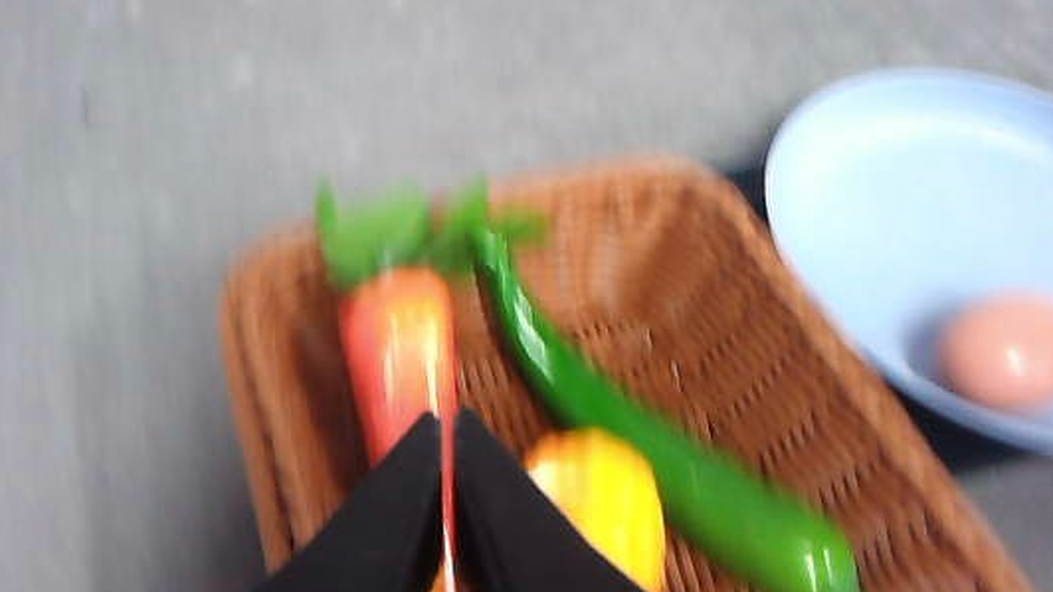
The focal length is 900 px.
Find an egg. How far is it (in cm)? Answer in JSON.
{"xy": [1002, 347], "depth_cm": 33.6}
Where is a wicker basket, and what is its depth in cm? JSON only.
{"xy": [656, 268], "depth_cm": 36.3}
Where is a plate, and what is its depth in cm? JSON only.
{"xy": [915, 183], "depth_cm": 43.6}
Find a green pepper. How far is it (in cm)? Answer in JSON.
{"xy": [747, 523], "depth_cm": 28.2}
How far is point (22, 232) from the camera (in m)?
0.396
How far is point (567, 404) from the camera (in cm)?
31.5
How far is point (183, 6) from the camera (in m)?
0.508
